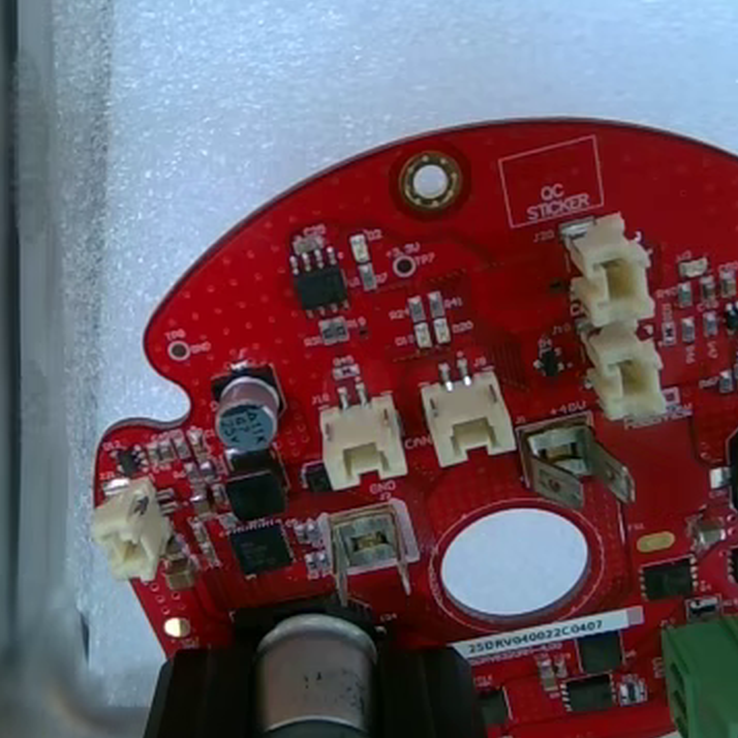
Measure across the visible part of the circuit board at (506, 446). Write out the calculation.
True size ~ 9.4 cm
Endpoints: (98, 446), (728, 446)
Size in the image = 728 - 98 = 630 px
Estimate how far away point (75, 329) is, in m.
0.125
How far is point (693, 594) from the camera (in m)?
0.125
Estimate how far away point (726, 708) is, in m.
0.127
